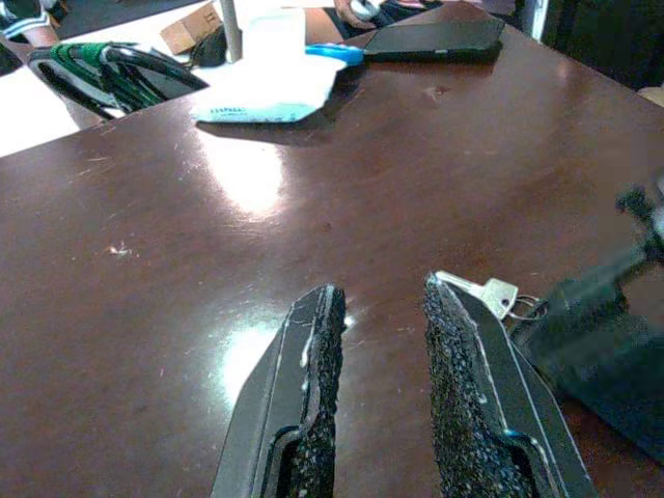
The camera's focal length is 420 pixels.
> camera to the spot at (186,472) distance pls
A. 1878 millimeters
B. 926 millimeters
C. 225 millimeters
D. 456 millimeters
C
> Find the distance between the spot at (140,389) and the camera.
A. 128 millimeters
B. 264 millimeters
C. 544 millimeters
B
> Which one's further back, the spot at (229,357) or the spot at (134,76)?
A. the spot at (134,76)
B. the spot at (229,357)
A
